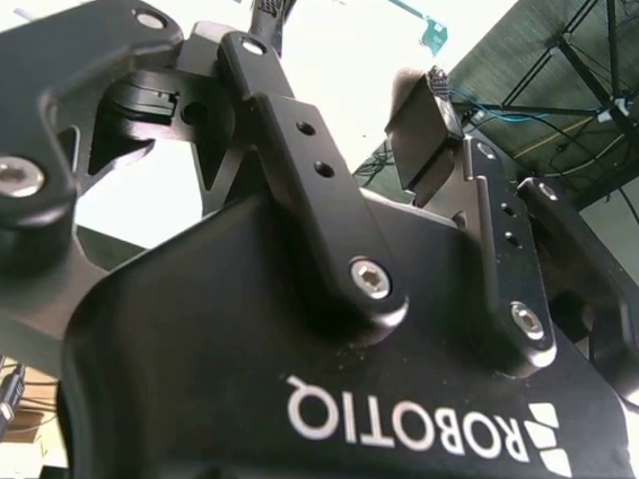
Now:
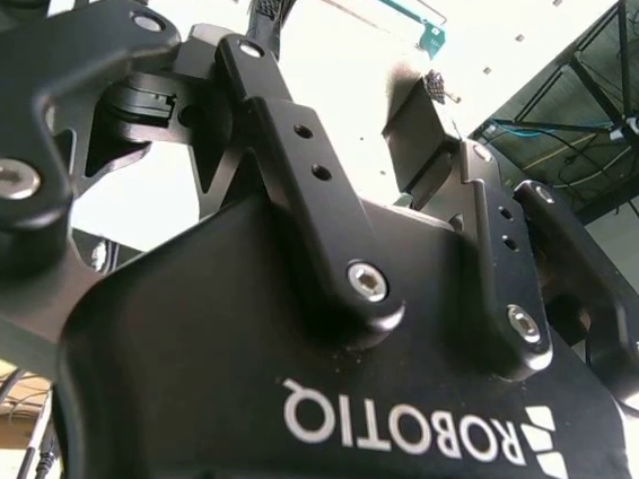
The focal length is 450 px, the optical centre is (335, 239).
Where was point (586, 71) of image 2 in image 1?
[576, 54]
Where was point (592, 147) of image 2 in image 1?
[584, 134]
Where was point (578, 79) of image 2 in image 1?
[568, 62]
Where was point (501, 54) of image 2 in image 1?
[456, 3]
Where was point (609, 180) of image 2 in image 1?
[601, 168]
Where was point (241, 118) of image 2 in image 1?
on the gripper
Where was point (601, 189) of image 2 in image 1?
[593, 177]
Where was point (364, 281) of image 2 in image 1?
moved
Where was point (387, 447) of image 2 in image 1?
moved
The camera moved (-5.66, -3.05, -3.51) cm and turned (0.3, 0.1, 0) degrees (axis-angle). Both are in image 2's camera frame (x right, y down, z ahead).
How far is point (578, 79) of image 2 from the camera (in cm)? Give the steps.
In image 1: (568, 62)
Lens distortion: small
Corrected for the turn = (568, 62) rotated by (-0.3, -0.1, 0) degrees = (567, 65)
Shift in y = 65 - 79 = -14 px
Pixels from centre = 65 - 239 = -174 px
Depth = (focal length * move down - pixels from centre * move ahead) / shift = (450 * (-3.05) - (-174) * (-3.51)) / (-14) = (-1372.5 - 610.74) / (-14) = -1983.24 / (-14) = 141.7 cm
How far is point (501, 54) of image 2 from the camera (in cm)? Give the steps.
In image 1: (456, 3)
Lens distortion: small
Corrected for the turn = (456, 3) rotated by (-0.3, -0.1, 0) degrees = (455, 6)
Shift in y = 6 - 54 = -48 px
Pixels from centre = 6 - 239 = -233 px
Depth = (focal length * move down - pixels from centre * move ahead) / shift = (450 * (-3.05) - (-233) * (-3.51)) / (-48) = (-1372.5 - 817.83) / (-48) = -2190.33 / (-48) = 45.6 cm
